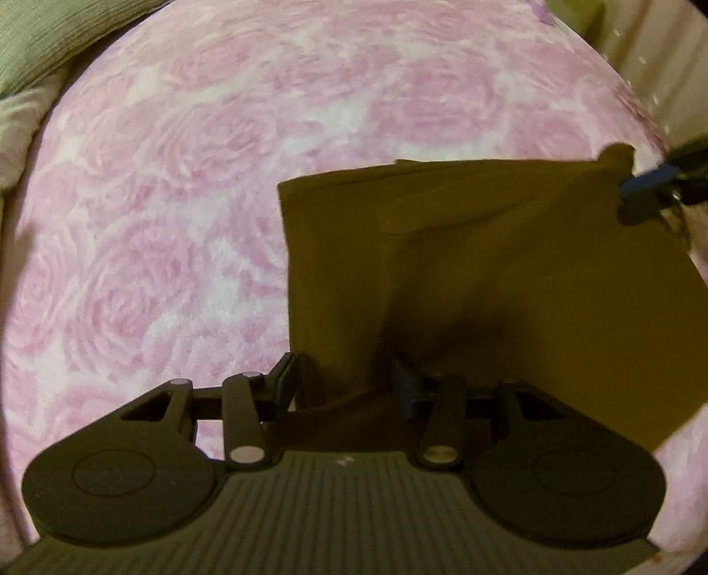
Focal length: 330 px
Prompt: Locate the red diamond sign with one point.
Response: red diamond sign not found

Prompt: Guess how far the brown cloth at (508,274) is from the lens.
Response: approx. 160 mm

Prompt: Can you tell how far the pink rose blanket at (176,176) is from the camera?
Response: approx. 244 mm

